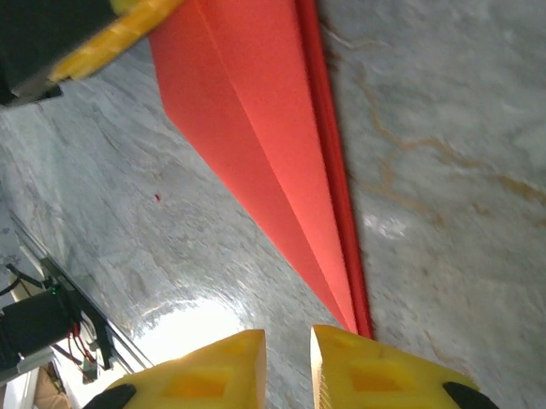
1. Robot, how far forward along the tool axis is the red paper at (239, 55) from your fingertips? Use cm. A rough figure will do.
approx. 6 cm
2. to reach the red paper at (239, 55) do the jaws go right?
no
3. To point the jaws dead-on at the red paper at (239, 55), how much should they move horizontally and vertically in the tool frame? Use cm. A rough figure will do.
left: 2 cm, then up: 7 cm
